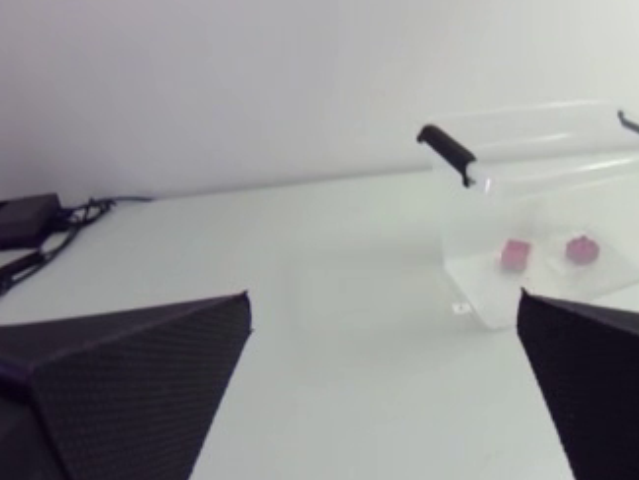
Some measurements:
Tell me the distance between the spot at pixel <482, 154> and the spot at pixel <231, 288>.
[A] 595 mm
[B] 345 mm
B

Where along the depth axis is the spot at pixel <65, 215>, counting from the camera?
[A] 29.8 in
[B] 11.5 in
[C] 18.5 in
A

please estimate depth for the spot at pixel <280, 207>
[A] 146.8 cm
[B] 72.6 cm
B

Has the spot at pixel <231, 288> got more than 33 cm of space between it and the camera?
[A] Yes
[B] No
A

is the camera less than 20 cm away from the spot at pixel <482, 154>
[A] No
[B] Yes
A

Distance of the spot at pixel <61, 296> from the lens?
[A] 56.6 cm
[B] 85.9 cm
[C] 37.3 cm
A

